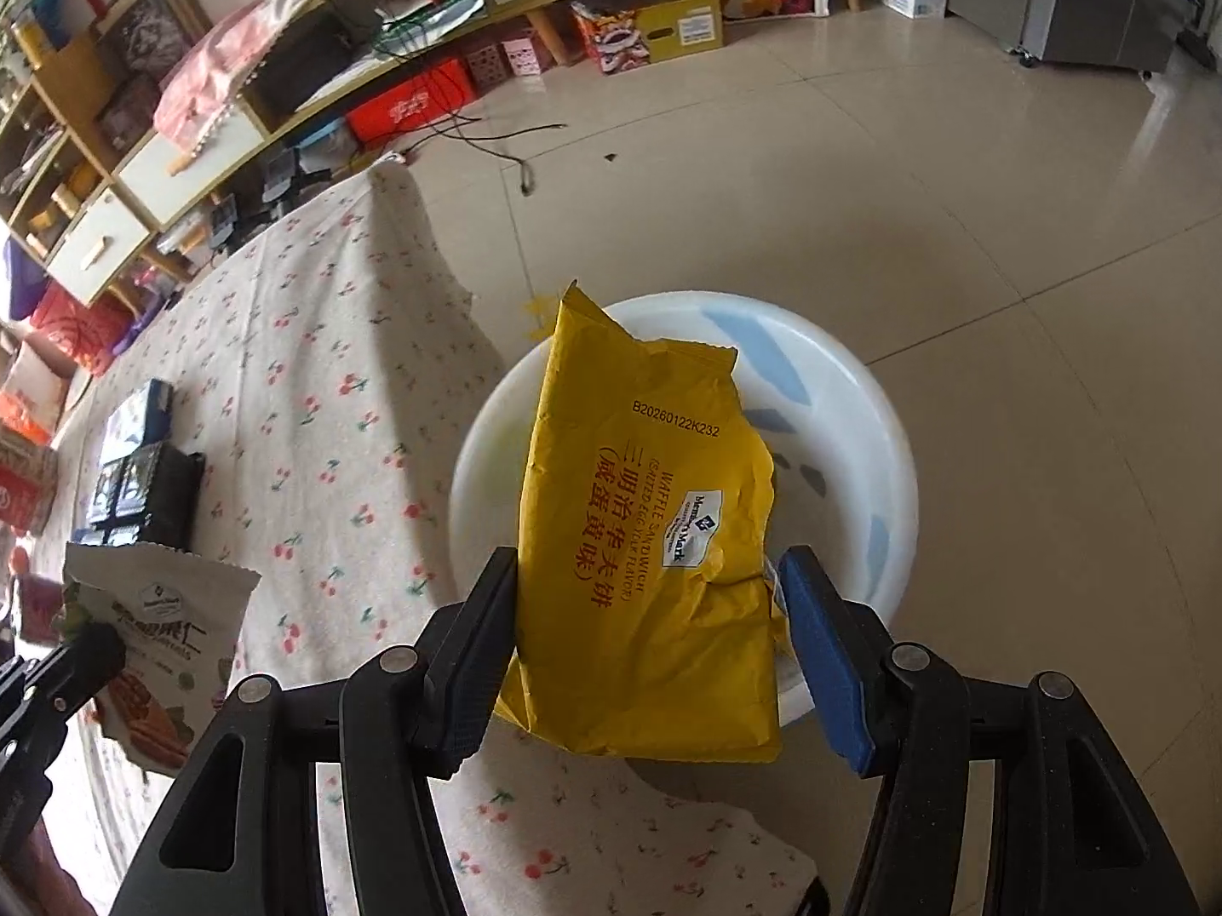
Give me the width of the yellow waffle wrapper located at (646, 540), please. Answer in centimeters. 5.7 cm
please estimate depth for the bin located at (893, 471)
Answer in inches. 7.1 in
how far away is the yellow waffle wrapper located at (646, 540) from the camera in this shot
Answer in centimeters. 11.8 cm
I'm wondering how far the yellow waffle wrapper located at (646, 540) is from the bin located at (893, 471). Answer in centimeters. 11.0 cm
